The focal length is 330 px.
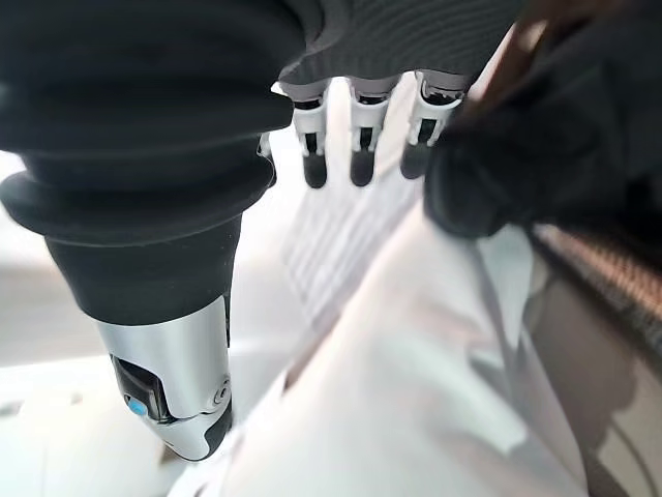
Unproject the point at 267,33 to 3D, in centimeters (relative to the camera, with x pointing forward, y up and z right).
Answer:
(6.3, 4.4, -0.9)

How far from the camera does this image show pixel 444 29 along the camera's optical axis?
88mm

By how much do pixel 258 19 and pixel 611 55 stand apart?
12.54 inches

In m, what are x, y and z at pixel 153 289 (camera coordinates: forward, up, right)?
(0.081, -0.006, -0.040)

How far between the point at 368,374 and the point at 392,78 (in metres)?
0.240

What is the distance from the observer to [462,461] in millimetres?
240

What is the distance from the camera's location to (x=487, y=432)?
246 mm

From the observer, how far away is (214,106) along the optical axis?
0.061 m

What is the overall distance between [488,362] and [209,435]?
238 millimetres

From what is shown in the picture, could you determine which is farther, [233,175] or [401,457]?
[401,457]

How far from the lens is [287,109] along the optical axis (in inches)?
2.95

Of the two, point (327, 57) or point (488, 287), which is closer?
point (327, 57)

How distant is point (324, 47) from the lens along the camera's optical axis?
8.5 centimetres

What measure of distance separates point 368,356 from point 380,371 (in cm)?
1.7

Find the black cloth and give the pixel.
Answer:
(517,154)

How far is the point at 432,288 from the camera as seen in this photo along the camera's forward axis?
0.311m

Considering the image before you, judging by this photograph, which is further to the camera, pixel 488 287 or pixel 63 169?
pixel 488 287

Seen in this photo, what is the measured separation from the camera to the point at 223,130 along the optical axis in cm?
6.5
